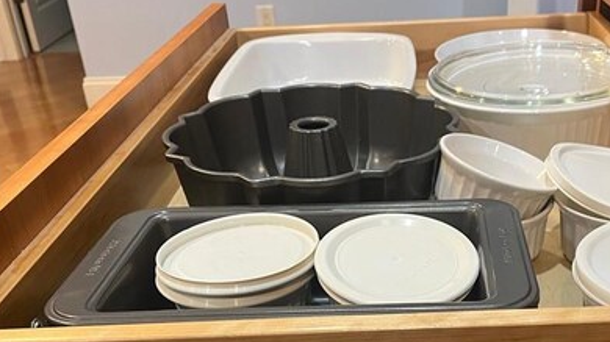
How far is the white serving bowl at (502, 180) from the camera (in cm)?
72.9
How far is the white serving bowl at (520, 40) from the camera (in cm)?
106.9
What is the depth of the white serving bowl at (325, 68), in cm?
111.3
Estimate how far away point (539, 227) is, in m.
0.704
